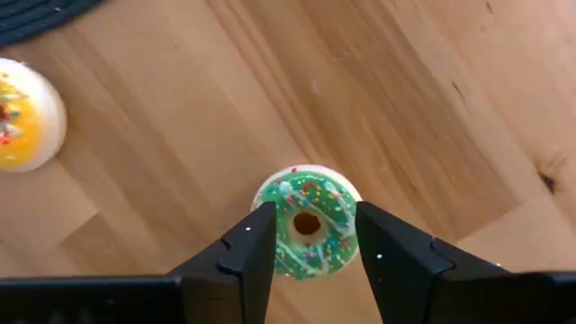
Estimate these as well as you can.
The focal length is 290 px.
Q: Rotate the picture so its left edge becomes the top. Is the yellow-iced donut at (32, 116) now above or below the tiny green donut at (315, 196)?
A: Above
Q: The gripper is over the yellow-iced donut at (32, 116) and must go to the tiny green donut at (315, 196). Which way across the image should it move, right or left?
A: Right
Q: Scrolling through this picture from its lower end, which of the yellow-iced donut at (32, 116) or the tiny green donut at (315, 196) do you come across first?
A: The tiny green donut
